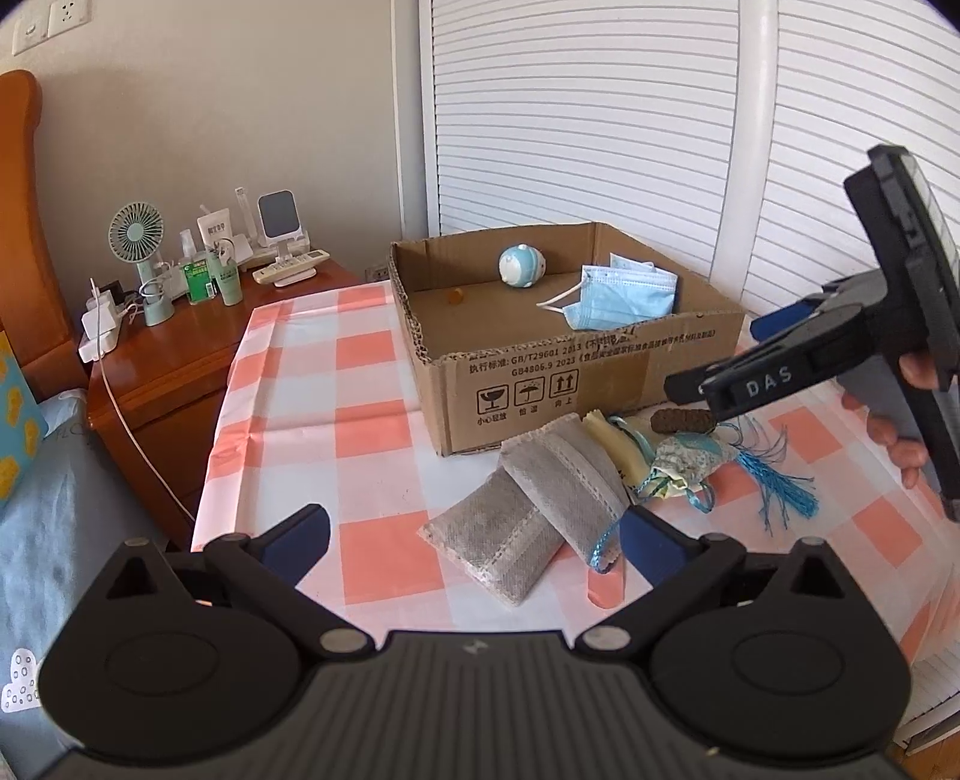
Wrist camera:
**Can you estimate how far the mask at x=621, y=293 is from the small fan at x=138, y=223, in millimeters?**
Just about 721 millimeters.

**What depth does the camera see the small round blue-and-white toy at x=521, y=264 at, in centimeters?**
That's 44.8 centimeters.

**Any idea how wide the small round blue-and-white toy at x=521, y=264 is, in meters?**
0.049 meters, roughly.

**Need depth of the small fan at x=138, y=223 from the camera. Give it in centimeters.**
Approximately 53.0 centimeters.

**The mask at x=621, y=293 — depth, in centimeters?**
Around 37.7 centimeters.

